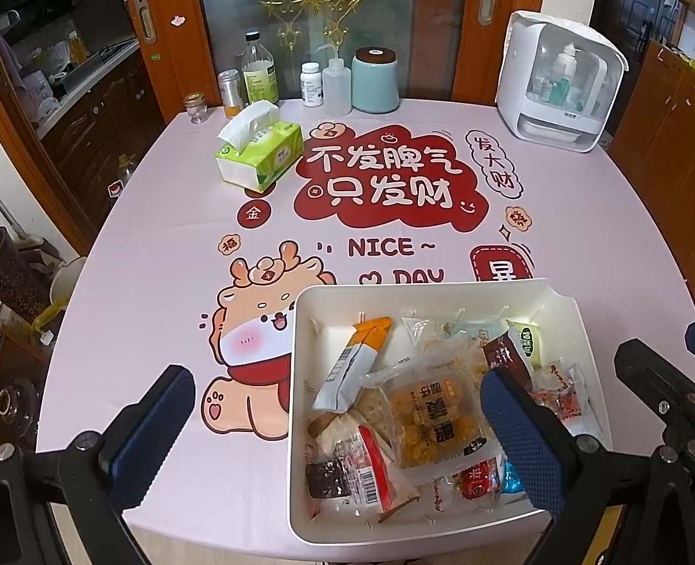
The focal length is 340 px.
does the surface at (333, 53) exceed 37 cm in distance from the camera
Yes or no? yes
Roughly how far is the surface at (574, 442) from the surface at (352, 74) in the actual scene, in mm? around 754 mm
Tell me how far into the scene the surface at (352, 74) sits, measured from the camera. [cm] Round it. around 64 cm
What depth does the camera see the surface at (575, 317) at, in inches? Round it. around 13 in
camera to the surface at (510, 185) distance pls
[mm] around 567 mm
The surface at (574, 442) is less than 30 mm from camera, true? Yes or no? no
